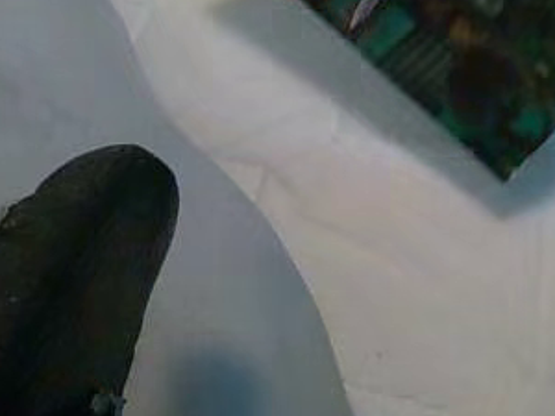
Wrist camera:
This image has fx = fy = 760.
<question>What's the 3D distance point x=172, y=95 to point x=359, y=102 (centimetres)? Return JSON.</question>
<answer>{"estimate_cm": 9.4}</answer>
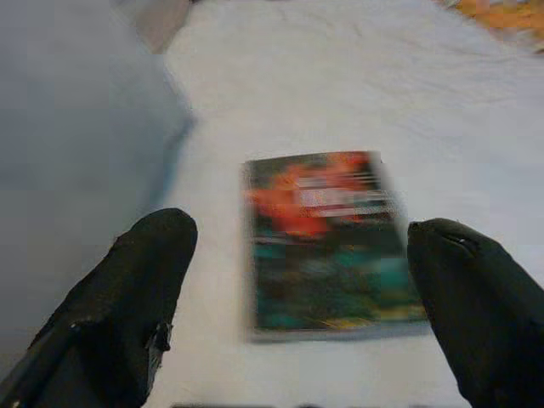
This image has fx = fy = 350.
<question>What's the 3D distance the book near x=327, y=237 to point x=294, y=24 (centimetres)? Return JSON.</question>
<answer>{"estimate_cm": 68.1}</answer>
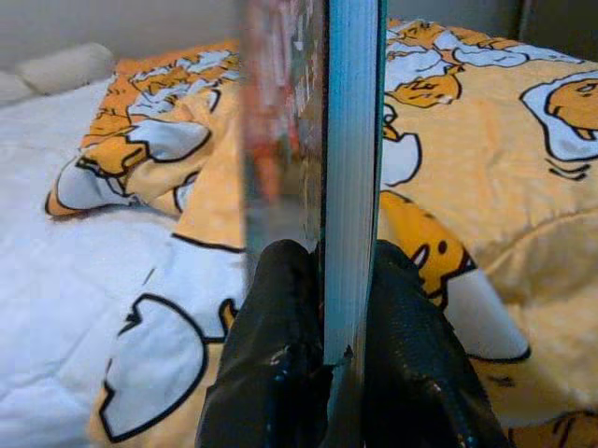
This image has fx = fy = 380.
<question>What's the 3D distance point x=447, y=326 to the book near x=347, y=140 (centimetres)? Return JSON.</question>
<answer>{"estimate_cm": 3.6}</answer>
